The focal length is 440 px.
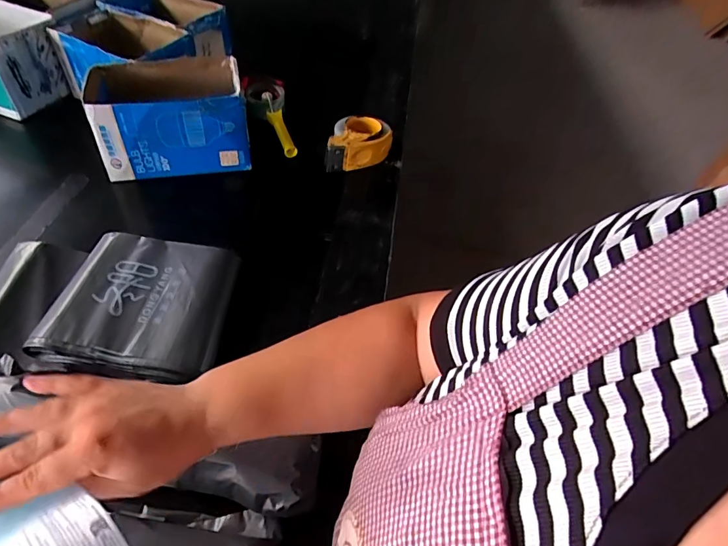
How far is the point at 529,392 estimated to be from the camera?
9.56 inches

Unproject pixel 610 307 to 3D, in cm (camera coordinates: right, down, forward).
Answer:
(12.3, 1.7, 23.5)

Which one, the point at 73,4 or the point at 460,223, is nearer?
the point at 73,4

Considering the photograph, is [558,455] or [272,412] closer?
[558,455]

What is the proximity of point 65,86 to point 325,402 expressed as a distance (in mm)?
992

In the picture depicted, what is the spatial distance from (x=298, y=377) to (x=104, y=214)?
60.1 centimetres

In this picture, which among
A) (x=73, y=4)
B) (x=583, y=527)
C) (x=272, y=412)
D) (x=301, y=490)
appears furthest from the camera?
(x=73, y=4)

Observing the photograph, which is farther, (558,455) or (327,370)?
(327,370)

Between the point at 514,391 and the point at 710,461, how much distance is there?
8.7 centimetres

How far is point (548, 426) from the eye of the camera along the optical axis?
22.6cm

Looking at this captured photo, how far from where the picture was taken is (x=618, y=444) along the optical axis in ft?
0.658

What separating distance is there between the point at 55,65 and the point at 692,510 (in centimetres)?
119.0

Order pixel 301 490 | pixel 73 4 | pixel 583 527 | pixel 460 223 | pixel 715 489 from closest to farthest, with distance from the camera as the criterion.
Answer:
pixel 715 489 → pixel 583 527 → pixel 301 490 → pixel 73 4 → pixel 460 223

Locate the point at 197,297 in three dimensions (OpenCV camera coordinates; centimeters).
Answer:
(-22.9, 3.4, 58.4)

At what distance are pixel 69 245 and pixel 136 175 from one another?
0.197 metres

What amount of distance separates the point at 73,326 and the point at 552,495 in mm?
570

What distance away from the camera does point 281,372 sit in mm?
364

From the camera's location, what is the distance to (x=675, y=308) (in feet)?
0.711

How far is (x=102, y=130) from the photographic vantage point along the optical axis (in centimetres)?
71.4

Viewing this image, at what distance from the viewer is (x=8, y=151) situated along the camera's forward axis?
947 millimetres

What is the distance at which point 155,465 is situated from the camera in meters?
0.308

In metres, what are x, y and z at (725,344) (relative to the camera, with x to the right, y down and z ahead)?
(0.143, 0.029, 0.191)

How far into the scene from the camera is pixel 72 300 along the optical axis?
0.567 metres
